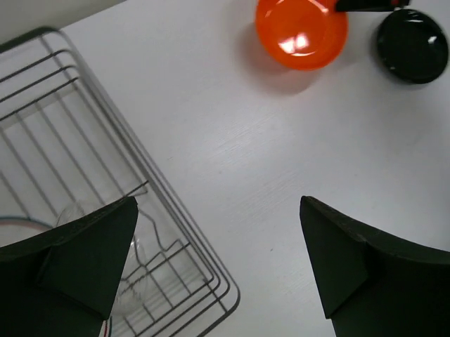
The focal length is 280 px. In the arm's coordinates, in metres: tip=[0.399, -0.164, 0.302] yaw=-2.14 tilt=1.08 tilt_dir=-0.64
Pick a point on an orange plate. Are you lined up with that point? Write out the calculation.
Orange plate: pixel (301, 34)
Where the gripper would land if it went straight down: (200, 216)
Gap right in the picture ≈ 0.160 m
Gap up in the picture ≈ 0.296 m
Picture right, in the arm's axes = (cos(yaw), sin(yaw)) = (cos(-2.14), sin(-2.14)) = (-0.539, -0.842)
Picture up, in the arm's axes = (-sin(yaw), cos(yaw)) = (0.842, -0.539)
Move = gap right * picture right + gap up * picture up = 0.160 * (-0.539, -0.842) + 0.296 * (0.842, -0.539) = (0.163, -0.294) m
New position = tip + move = (0.399, -0.164) + (0.163, -0.294) = (0.562, -0.458) m
Distance to move = sqrt(0.163^2 + (-0.294)^2) = 0.336 m
Lined up (within 0.02 m)? 0.336 >= 0.02, so no
